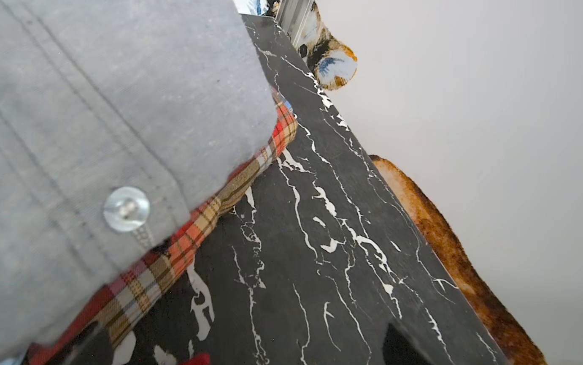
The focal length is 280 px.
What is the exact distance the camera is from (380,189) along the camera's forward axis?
0.949ft

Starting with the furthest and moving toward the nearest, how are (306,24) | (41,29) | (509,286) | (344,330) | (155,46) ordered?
(306,24) → (509,286) → (344,330) → (155,46) → (41,29)

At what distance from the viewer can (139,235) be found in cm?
7.5

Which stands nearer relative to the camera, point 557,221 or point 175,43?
point 175,43

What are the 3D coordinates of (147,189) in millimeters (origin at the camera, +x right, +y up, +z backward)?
(-42, -2, -77)

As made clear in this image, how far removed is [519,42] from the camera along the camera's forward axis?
25.2cm

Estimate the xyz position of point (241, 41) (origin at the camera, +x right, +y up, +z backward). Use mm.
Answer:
(-29, 74, -155)

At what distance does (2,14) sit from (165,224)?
78 millimetres

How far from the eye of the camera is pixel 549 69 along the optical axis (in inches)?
9.48

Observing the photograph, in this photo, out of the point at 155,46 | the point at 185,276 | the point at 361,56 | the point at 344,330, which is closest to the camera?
the point at 155,46

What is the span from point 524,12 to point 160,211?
30.4 centimetres

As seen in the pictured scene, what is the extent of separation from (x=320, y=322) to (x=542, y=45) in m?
0.25

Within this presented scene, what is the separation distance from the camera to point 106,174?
72 millimetres

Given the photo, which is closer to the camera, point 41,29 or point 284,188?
point 41,29

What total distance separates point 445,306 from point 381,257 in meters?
0.06

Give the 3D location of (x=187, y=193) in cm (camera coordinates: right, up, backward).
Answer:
(-3.4, -0.3, -8.7)

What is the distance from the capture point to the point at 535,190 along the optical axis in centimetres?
25.6

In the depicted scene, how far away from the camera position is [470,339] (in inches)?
9.18

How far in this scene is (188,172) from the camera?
0.09 meters

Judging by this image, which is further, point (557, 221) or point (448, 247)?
point (448, 247)

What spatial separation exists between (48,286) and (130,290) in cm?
8.8

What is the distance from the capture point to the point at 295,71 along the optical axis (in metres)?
0.36

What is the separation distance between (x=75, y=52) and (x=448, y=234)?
0.33 metres
